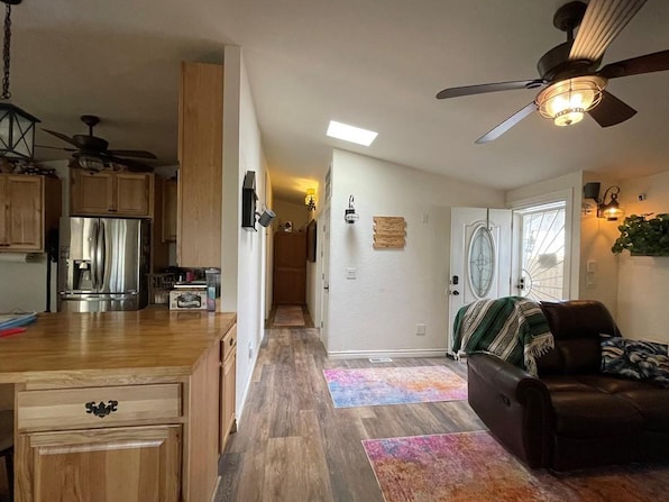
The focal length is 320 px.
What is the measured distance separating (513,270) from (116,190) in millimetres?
5267

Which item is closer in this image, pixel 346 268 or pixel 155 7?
pixel 155 7

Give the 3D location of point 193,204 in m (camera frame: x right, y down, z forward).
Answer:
(-0.99, -0.32, 2.29)

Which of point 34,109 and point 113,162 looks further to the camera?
point 113,162

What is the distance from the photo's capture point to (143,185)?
4094 mm

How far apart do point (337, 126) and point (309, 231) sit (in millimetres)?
4204

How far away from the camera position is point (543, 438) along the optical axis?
186 cm

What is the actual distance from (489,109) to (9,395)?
347 cm

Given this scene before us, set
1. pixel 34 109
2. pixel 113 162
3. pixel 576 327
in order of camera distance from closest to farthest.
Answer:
pixel 576 327
pixel 34 109
pixel 113 162

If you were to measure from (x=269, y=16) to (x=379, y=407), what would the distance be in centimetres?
301

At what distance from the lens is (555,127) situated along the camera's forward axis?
105 inches

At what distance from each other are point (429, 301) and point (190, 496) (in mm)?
3582

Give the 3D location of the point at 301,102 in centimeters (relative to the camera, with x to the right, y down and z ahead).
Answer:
(-30, -138, 302)

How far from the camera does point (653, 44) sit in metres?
1.69

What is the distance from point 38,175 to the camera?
3924 mm

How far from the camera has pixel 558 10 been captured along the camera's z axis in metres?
1.54

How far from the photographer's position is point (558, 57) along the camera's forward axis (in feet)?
4.91

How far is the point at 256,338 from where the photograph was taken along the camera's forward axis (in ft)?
13.1

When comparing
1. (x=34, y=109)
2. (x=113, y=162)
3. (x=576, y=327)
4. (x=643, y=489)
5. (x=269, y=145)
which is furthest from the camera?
(x=269, y=145)

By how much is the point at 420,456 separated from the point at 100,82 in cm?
369

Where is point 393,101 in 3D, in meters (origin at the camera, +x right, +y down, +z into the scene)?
(0.50, -1.24, 2.67)

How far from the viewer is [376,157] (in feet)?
13.8
